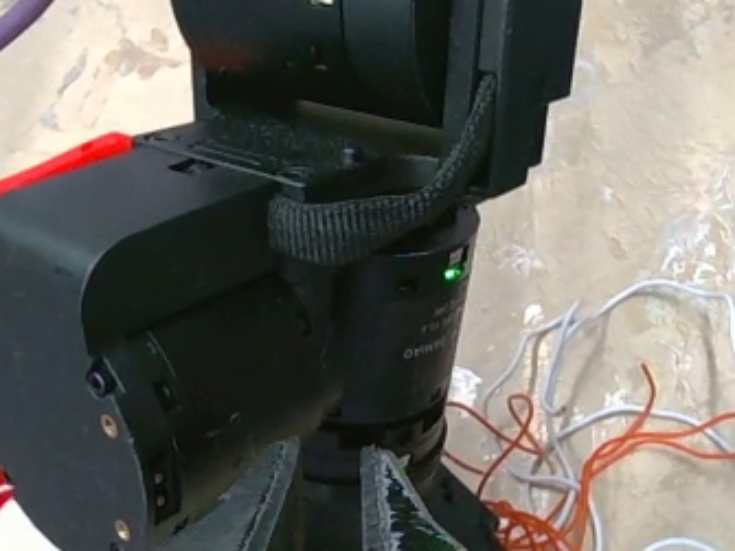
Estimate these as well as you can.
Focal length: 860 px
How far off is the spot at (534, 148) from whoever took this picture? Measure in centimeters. roughly 18.8 centimeters
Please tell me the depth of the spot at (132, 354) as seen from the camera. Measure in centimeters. roughly 14.2 centimeters
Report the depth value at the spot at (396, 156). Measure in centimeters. roughly 17.7 centimeters
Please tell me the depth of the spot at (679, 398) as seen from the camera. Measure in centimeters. roughly 35.3 centimeters
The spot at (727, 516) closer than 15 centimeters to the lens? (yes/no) no
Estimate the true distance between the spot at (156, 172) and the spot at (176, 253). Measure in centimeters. roughly 2.6 centimeters
